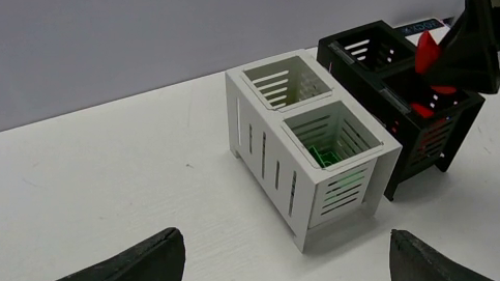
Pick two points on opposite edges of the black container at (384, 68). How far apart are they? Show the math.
Physical size: about 22.2 cm
Opposite edges: (372, 22), (445, 169)
Size in pixels = sqrt((445 - 372)^2 + (169 - 22)^2) = 164 px
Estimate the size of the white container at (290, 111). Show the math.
Physical size: about 20.9 cm
Opposite edges: (256, 62), (357, 209)
Size in pixels = sqrt((357 - 256)^2 + (209 - 62)^2) = 178 px
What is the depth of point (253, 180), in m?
0.534
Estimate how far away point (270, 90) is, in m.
0.507
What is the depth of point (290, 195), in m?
0.438
